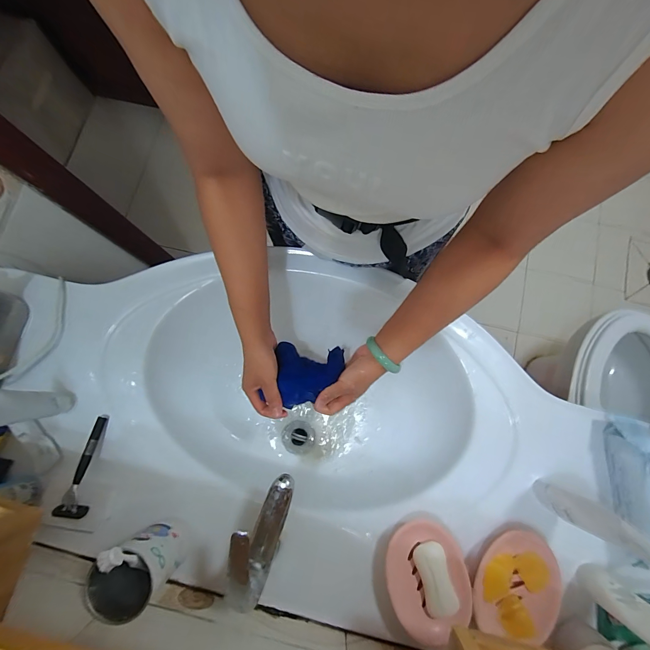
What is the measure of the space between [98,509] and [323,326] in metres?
0.450

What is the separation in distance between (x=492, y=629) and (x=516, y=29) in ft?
2.058

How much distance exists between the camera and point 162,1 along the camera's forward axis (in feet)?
0.638

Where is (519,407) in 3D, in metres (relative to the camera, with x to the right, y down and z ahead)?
(0.319, 0.136, 0.525)

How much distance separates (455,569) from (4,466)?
0.699 m

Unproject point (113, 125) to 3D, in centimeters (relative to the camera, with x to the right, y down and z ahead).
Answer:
(-107.8, -101.4, 175.2)

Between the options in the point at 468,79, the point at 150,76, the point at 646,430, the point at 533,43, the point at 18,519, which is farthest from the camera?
the point at 646,430

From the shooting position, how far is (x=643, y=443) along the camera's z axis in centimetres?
45.2

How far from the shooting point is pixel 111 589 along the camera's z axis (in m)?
0.393

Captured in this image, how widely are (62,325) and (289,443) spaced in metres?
0.448

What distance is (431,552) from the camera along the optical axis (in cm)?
45.2

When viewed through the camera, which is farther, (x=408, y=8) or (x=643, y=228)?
(x=643, y=228)

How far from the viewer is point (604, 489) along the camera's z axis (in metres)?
0.484

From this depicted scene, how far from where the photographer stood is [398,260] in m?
0.484

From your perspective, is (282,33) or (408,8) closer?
(408,8)

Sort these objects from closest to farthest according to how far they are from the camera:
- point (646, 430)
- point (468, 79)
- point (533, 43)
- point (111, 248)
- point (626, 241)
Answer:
point (533, 43)
point (468, 79)
point (646, 430)
point (111, 248)
point (626, 241)

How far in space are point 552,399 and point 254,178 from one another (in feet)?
1.874

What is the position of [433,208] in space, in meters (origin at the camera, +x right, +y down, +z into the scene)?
(0.095, -0.101, 0.288)

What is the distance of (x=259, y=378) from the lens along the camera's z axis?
0.484 m

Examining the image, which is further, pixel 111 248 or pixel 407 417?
pixel 111 248

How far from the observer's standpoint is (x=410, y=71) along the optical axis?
0.188 metres

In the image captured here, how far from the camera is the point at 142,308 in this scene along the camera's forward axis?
578mm

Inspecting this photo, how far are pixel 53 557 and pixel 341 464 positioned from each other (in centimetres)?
45.3
